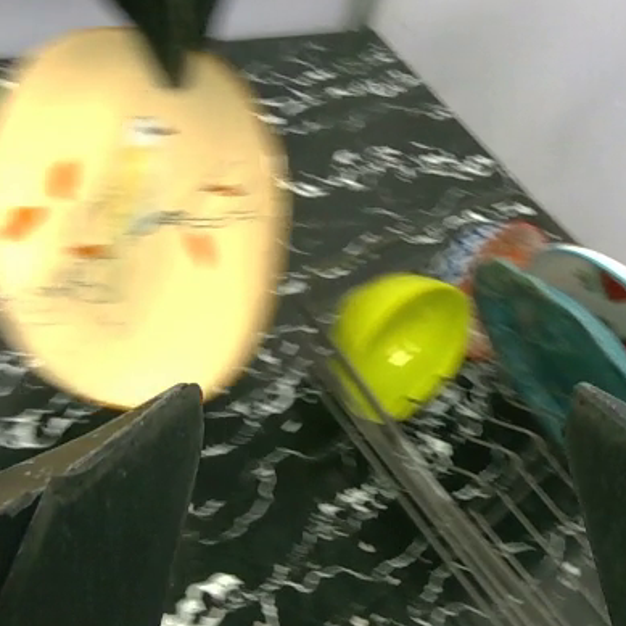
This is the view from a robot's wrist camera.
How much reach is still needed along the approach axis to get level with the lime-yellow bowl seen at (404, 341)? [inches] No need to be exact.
8
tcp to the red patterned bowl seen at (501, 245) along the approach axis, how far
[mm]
271
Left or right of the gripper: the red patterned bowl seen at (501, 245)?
right
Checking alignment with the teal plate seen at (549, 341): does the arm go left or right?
right
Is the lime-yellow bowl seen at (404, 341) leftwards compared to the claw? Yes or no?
No
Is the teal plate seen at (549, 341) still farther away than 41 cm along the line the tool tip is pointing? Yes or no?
No
